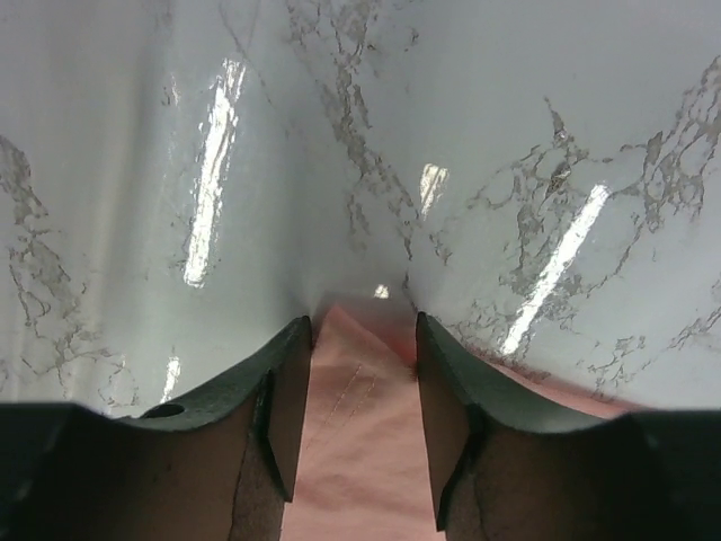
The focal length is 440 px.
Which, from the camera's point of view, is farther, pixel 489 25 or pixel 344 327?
pixel 344 327

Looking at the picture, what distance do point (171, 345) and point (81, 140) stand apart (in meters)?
0.070

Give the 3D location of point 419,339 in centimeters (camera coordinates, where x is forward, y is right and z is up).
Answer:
(13.7, 1.6, -2.1)

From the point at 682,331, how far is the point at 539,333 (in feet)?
0.187

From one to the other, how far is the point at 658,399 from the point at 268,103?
190 mm

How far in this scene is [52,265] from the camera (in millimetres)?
134

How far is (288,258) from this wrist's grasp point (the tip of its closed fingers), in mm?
34

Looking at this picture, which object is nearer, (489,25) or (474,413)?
(474,413)

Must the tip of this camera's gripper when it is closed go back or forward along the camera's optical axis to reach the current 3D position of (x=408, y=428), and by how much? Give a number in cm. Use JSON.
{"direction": "forward", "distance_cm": 2.8}

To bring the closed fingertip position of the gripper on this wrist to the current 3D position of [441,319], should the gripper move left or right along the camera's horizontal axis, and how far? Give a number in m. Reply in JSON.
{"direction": "right", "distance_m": 0.028}

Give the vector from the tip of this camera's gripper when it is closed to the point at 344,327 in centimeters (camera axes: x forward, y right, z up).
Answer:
(0.2, -0.6, 0.0)

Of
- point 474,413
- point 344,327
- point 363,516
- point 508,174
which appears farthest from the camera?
point 363,516

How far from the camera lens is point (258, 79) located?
11.3 centimetres

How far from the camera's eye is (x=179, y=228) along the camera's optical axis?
13.1 cm

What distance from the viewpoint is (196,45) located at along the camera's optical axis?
10.8cm

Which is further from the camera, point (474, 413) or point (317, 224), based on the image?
point (317, 224)

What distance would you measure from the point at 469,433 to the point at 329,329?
8.6 cm

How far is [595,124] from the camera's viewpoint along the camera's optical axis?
0.125 m

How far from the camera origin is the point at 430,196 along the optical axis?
13.2 centimetres

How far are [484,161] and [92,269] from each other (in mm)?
124

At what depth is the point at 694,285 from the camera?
0.510ft

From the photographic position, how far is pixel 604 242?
0.473 ft

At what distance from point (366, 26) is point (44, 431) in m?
0.108

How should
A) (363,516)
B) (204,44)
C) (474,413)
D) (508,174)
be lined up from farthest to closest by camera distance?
(363,516), (508,174), (204,44), (474,413)

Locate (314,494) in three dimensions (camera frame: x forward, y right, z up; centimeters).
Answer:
(19.5, -2.3, -9.9)

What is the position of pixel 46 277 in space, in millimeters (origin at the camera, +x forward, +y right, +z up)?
(136, -100, -2)

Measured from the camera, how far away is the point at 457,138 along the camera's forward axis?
0.124 meters
